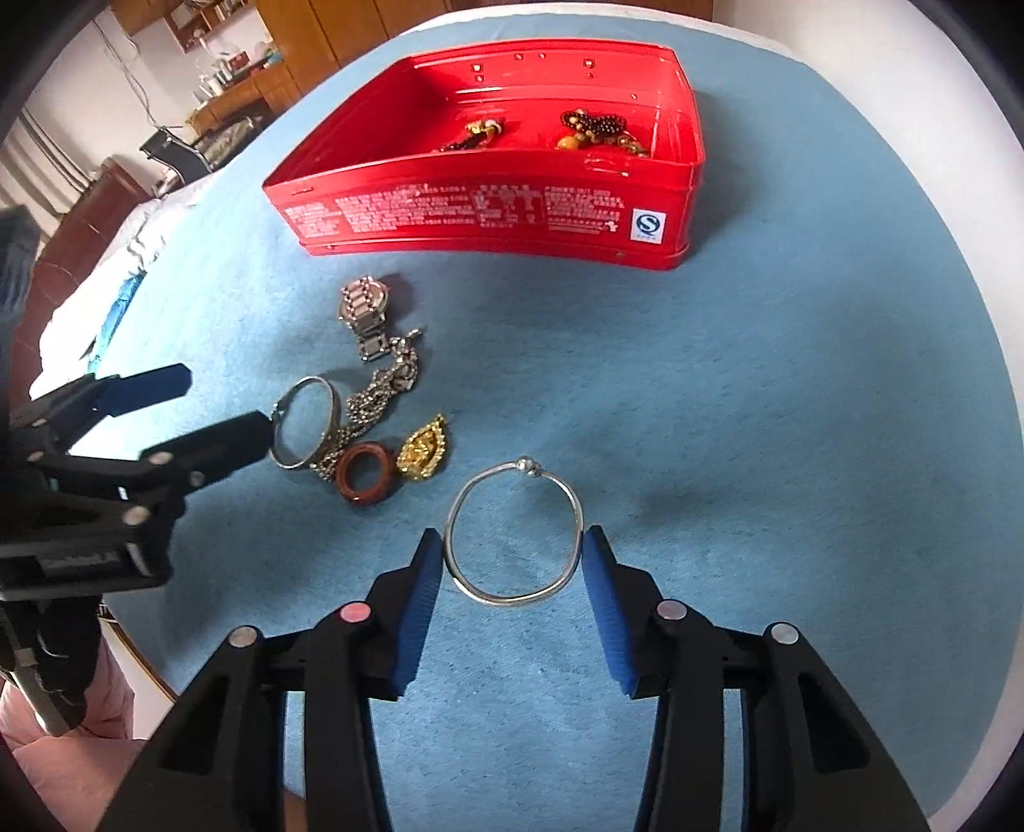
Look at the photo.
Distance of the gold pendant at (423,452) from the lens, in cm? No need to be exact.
About 16 cm
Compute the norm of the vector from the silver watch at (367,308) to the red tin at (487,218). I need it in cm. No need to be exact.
About 8 cm
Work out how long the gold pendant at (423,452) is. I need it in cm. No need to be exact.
About 3 cm
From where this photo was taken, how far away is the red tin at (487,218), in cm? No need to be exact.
About 17 cm
